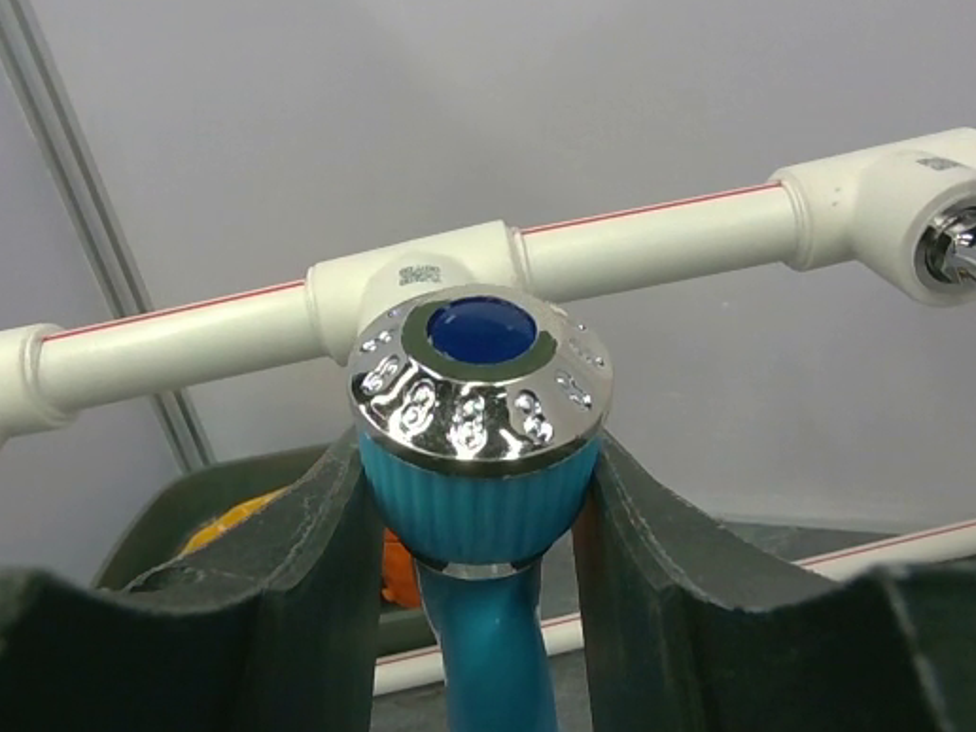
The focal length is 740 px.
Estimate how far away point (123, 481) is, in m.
0.798
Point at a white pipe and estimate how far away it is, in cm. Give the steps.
Pixel: (742, 227)
Opposite edges: (526, 269), (795, 218)
Span in the image = √((795 − 526)² + (269 − 218)²) = 274 px
True span ≈ 8.4 cm
Depth = focal length × true span / span in the image = 740 × 8.4 / 274 = 22.7 cm
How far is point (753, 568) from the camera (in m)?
0.078
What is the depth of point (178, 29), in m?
0.642
